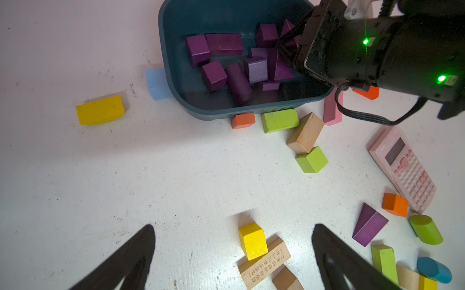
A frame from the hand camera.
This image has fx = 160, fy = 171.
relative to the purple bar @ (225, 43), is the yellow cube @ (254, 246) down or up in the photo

down

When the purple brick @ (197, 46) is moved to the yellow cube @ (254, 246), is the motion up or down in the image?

down

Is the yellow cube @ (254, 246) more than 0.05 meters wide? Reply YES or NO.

NO

